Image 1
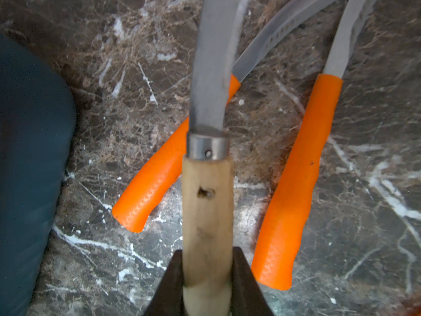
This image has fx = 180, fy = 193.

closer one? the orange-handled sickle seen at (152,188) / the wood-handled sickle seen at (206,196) the wood-handled sickle
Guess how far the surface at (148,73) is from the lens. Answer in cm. around 14.4 cm
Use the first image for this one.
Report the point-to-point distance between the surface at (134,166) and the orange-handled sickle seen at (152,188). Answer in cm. around 3.6 cm
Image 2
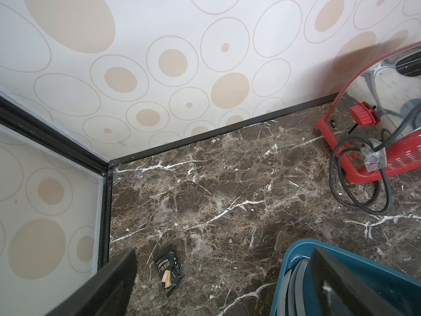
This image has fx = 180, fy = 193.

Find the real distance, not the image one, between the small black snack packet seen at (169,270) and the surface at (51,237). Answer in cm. around 26.2 cm
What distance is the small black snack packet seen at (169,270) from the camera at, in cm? around 37.9 cm
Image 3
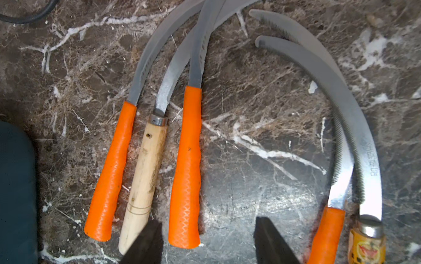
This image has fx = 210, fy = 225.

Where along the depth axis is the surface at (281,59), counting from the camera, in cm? around 17.5 cm
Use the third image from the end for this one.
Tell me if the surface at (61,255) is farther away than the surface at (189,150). yes
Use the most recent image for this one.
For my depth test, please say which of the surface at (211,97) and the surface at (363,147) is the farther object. the surface at (211,97)
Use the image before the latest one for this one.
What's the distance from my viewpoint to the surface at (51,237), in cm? around 40.5 cm
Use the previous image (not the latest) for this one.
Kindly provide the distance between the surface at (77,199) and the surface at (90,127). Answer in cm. around 18.2 cm
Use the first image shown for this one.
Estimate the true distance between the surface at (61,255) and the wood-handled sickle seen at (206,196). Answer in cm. around 24.3 cm
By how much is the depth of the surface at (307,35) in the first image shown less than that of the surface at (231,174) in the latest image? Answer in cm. 9.0 cm
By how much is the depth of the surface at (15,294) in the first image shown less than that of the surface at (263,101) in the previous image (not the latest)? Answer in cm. 33.5 cm
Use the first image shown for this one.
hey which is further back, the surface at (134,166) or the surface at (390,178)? the surface at (134,166)
